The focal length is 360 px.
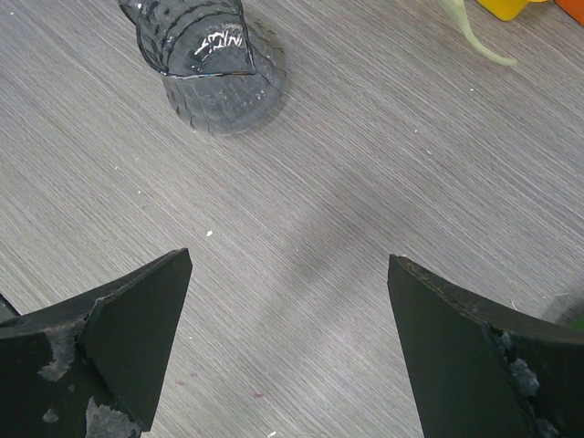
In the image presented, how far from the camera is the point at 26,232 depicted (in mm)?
353

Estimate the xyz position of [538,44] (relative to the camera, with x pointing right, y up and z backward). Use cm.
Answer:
(20.6, 14.6, -29.6)

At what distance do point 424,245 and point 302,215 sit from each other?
0.11 metres

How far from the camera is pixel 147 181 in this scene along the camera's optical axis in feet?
1.11

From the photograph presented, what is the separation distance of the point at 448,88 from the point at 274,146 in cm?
15.8

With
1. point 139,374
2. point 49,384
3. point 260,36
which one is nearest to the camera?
point 49,384

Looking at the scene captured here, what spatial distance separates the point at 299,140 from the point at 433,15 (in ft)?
0.52

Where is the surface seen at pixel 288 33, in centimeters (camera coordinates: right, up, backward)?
(-0.4, 17.0, -32.6)

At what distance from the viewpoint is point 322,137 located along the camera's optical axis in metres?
0.32

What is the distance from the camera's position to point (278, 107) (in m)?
0.32

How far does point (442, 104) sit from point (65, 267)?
1.252 ft

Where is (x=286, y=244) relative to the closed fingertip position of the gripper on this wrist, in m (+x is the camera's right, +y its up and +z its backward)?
(-0.004, -0.005, -0.168)

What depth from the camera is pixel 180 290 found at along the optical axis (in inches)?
5.57

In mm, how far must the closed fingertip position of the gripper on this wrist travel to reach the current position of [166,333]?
53

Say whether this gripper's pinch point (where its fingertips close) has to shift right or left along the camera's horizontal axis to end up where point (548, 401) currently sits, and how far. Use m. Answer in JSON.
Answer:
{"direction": "right", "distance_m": 0.046}

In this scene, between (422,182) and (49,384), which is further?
(422,182)

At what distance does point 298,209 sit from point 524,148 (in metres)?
0.20

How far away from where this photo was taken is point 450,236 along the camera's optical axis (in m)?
0.30

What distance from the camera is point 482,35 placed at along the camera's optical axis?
303mm

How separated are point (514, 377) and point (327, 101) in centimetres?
28.6

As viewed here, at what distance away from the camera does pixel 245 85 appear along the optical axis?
26.4 centimetres

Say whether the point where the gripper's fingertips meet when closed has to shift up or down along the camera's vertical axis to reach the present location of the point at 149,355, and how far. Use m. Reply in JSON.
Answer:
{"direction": "down", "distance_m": 0.025}

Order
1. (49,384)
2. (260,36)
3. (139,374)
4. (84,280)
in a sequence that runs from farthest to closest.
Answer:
(84,280)
(260,36)
(139,374)
(49,384)

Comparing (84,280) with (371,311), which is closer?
(371,311)

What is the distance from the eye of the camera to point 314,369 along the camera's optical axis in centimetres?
30.9

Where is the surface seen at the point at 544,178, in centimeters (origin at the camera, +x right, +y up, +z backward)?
(20.6, 3.3, -29.1)

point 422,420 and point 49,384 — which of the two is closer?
point 49,384
